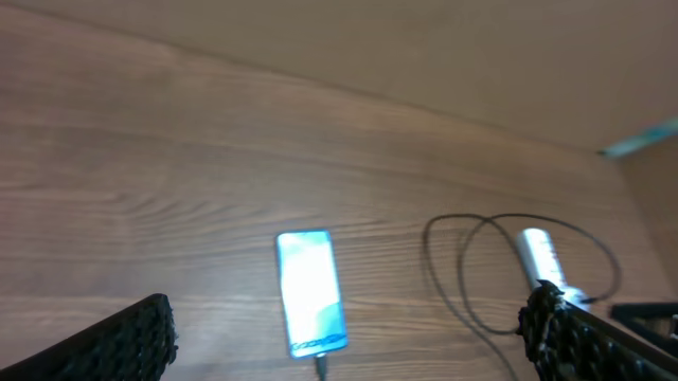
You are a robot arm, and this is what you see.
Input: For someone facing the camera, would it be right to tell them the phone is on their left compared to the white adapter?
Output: no
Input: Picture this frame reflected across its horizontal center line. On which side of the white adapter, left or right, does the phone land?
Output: left
